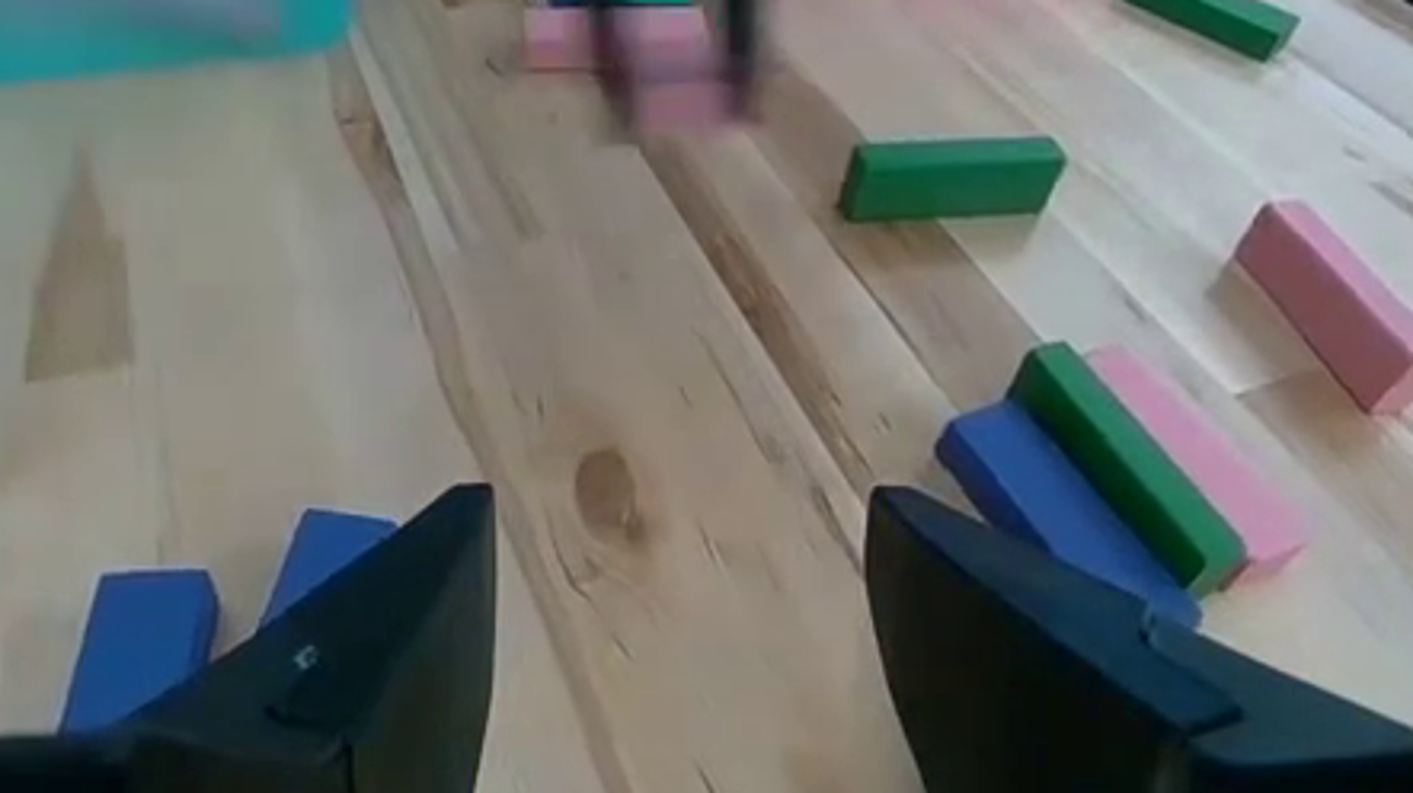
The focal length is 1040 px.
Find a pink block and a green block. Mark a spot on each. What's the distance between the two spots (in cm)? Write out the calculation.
Pink block: at (1379, 350), depth ≈ 31.2 cm
Green block: at (1152, 494), depth ≈ 26.2 cm
Difference in the image plane ≈ 10.2 cm
Depth difference = 31.2 - 26.2 = 5.0 cm
Total distance = √(difference in the image plane² + depth difference²) = √(10.2² + 5.0²) = 11.4 cm
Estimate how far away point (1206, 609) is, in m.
0.268
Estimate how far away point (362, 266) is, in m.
0.338
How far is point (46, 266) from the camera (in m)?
0.330
